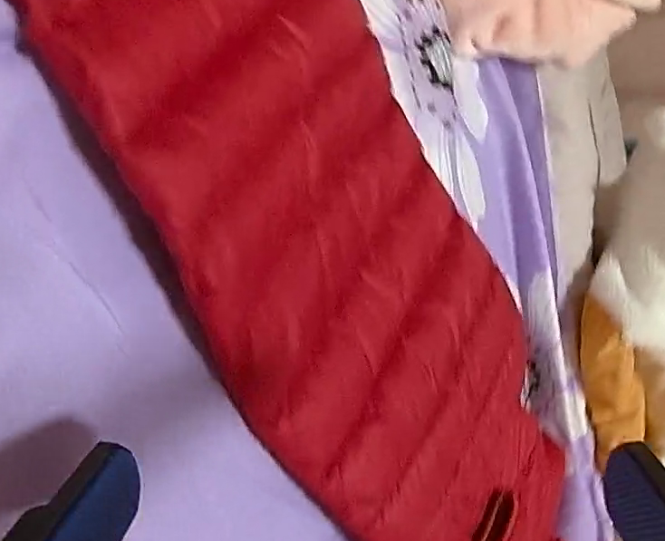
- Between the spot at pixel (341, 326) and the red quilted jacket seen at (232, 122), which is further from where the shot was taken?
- the spot at pixel (341, 326)
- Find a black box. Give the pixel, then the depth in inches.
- not in the image
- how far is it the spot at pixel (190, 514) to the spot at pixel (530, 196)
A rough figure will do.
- approximately 16 inches
